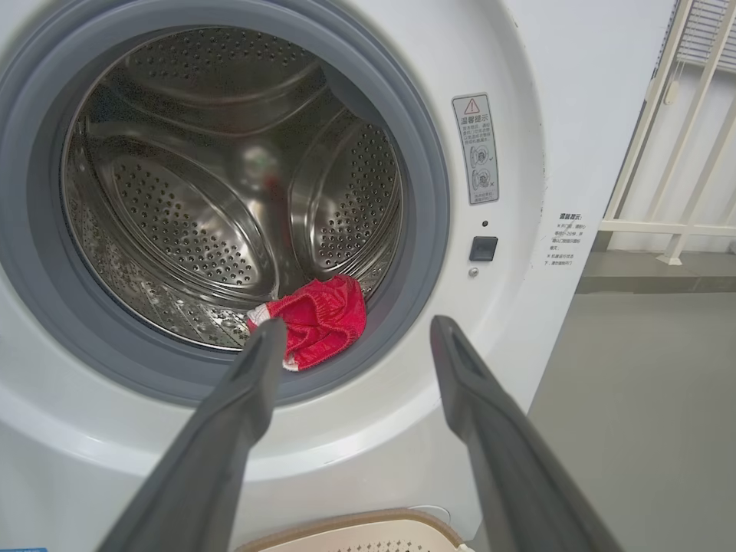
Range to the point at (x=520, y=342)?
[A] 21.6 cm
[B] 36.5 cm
B

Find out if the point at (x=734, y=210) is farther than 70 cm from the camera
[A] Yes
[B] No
A

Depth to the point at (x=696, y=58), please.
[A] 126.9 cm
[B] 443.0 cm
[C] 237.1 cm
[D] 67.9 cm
A

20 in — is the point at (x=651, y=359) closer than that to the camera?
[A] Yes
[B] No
B

